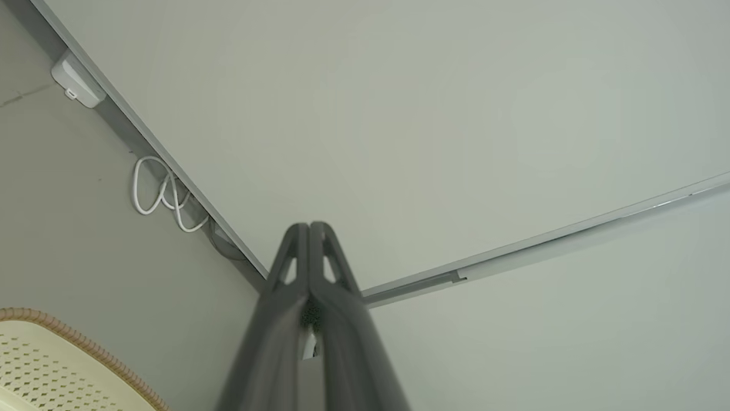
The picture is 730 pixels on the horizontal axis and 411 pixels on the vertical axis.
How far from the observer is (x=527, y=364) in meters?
1.117

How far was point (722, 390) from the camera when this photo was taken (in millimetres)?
1176

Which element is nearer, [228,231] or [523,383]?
[228,231]

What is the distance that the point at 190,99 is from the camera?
0.663 m

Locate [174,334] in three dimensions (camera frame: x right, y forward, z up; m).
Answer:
(-0.357, 0.666, -0.244)

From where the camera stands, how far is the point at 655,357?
3.574 feet

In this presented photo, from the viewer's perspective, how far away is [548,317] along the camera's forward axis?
3.302 ft

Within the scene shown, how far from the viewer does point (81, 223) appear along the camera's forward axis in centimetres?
56.6

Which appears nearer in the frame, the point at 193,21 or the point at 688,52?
the point at 193,21

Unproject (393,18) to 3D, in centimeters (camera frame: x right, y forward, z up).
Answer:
(4.5, 60.5, 29.9)

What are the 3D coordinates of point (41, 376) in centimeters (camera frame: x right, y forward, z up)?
(-36.2, 37.0, -19.4)

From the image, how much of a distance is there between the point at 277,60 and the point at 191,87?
16.9cm

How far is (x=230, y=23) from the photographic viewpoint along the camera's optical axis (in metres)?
0.595

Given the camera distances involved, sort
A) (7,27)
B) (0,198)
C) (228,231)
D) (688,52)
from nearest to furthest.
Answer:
(0,198) < (7,27) < (688,52) < (228,231)

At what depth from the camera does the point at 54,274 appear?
0.495 metres

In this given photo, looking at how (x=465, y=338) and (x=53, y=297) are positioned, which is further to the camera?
(x=465, y=338)

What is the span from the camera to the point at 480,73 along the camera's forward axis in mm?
661

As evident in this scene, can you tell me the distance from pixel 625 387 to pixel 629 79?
958 millimetres

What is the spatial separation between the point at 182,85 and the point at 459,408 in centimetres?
124.8

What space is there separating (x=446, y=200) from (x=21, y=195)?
2.444 ft

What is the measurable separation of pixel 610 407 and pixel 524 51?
118.1cm

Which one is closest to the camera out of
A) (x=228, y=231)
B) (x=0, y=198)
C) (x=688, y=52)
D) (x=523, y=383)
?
(x=0, y=198)

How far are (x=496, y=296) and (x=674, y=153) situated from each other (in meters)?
0.464
